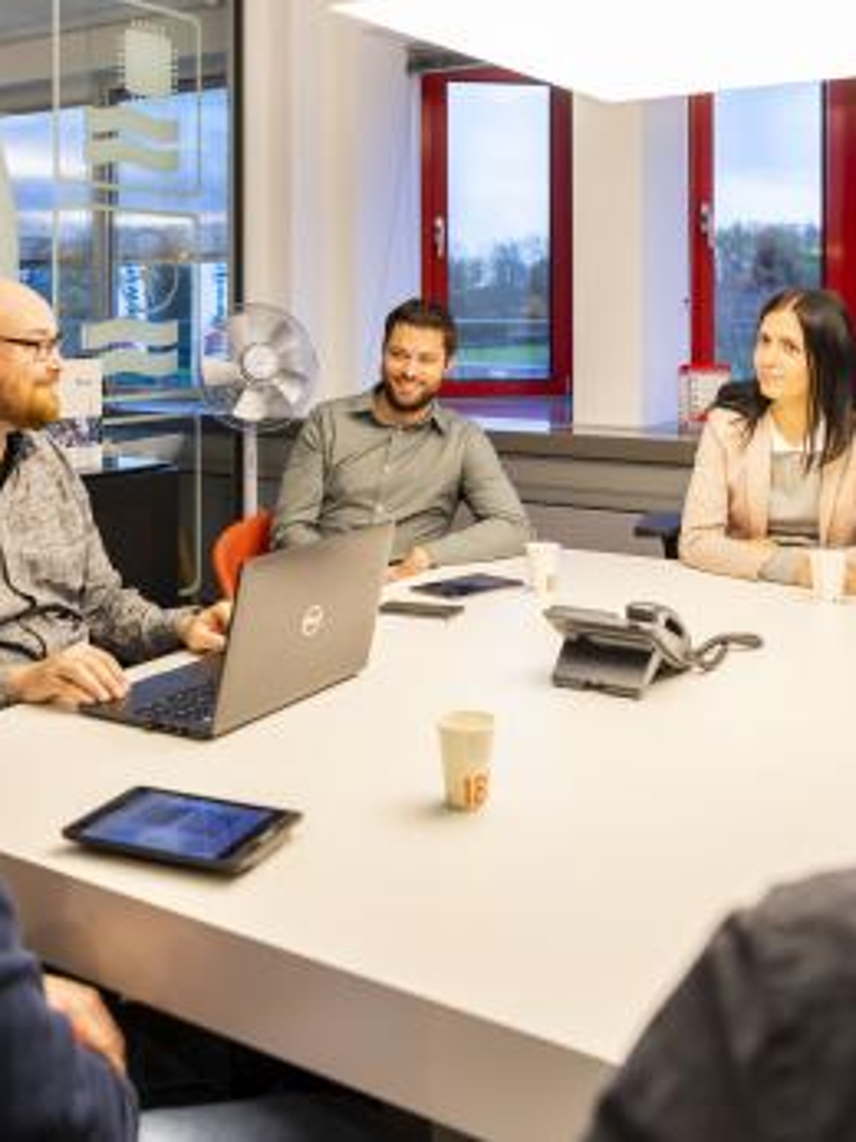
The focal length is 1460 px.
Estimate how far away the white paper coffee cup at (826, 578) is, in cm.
290.1
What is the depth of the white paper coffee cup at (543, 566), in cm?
302.1
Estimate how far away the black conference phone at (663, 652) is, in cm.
223.8
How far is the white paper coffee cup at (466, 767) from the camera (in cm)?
163.5
